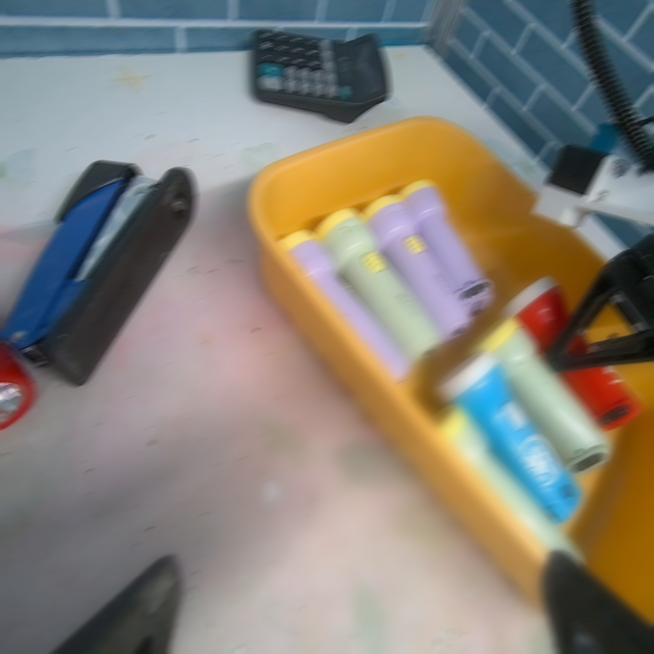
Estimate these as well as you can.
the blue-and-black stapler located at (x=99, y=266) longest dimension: 13.6 centimetres
